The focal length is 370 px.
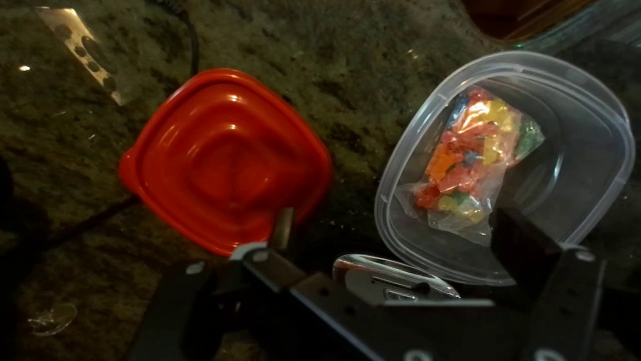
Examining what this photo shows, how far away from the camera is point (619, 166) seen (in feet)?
0.801

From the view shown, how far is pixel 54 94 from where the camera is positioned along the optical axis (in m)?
0.311

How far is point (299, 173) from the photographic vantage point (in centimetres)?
33.3

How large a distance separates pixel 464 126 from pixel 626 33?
146 millimetres

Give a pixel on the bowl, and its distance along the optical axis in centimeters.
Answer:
[590, 165], 26.9 centimeters

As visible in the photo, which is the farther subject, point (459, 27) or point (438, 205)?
point (438, 205)

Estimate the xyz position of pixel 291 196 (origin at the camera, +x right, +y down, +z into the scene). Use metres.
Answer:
(-0.030, 0.013, 0.343)

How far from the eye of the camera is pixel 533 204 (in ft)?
1.030

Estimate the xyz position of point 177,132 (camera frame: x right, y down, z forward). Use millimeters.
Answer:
(-124, -42, 312)

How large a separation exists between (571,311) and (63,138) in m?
0.383

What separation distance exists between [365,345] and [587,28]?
0.341m

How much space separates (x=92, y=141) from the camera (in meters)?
0.329

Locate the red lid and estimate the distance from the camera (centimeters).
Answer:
(228,155), 32.6 centimeters

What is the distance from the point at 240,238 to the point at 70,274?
198mm

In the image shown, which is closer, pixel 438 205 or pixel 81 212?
pixel 438 205

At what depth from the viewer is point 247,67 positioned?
30.3 cm

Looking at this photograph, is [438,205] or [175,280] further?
[438,205]

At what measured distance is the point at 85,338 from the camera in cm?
43.4

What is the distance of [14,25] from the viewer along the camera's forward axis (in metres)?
0.288
